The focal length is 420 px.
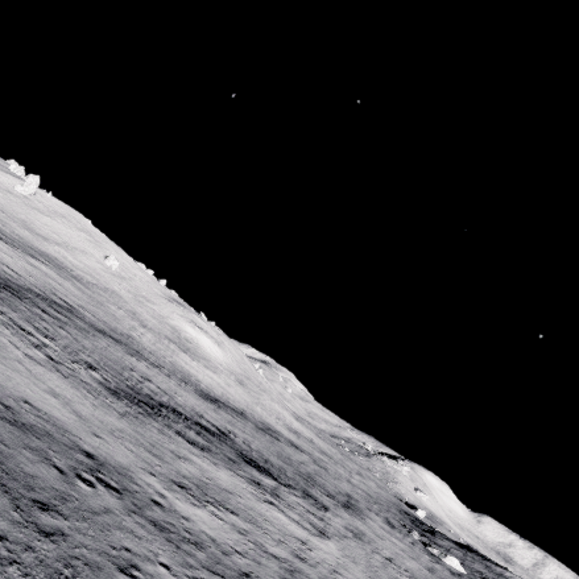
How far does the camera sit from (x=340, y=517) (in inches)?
1550

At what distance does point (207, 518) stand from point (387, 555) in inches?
1052

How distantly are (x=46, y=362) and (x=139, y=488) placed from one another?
31.1ft

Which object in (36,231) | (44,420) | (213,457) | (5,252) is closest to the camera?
(44,420)

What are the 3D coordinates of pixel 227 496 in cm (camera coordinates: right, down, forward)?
(-333, 1065, 2231)

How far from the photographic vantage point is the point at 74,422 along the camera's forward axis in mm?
16908

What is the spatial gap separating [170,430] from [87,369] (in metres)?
6.29

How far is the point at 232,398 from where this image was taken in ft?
213

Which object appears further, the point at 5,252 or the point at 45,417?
the point at 5,252

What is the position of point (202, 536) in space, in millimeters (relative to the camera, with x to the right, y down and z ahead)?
(-3333, 9151, 16104)

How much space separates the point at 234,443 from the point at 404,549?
84.4 feet

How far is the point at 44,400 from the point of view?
16.7 meters

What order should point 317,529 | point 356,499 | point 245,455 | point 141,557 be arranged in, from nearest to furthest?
point 141,557 < point 317,529 < point 245,455 < point 356,499

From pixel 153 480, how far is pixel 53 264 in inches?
1920

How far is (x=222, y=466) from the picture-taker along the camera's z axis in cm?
2691

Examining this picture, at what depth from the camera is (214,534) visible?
17.0 m

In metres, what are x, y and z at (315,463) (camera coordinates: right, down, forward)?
(3.53, 25.84, 65.40)

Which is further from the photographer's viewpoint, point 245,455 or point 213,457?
point 245,455

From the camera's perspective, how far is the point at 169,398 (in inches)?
1342

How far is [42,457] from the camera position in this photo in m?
13.0

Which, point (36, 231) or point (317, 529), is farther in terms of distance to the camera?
point (36, 231)

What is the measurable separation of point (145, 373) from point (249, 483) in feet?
46.8

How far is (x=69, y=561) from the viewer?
986 centimetres
